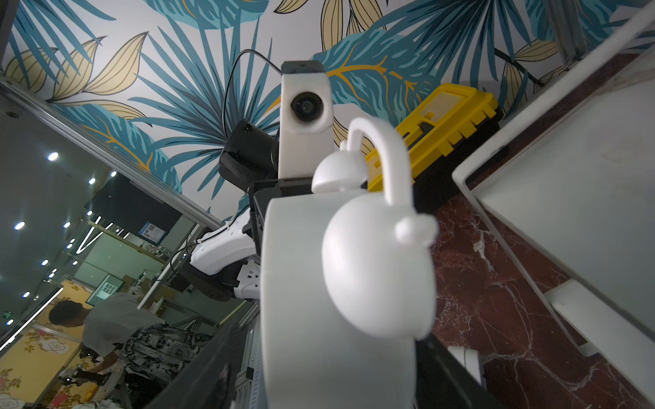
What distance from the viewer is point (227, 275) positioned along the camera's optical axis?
451 mm

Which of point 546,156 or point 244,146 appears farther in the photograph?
point 244,146

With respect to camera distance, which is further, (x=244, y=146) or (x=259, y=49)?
(x=259, y=49)

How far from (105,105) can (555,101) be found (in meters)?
0.809

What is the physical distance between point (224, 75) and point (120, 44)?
219 mm

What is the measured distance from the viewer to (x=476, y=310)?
1.366 ft

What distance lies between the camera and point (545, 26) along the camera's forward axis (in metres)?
0.565

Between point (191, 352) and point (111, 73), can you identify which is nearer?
point (111, 73)

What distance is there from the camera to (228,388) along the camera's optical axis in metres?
0.084

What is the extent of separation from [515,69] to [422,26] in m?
0.287

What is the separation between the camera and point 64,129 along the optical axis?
565 millimetres

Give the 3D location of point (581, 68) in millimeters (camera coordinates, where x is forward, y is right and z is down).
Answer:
(128, 146, -69)

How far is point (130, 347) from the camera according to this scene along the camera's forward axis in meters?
1.959

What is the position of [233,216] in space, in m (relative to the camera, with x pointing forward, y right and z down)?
(0.747, -0.288, 0.044)

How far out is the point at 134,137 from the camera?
0.605m

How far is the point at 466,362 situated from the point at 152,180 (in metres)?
0.810

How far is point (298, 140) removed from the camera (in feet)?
0.542
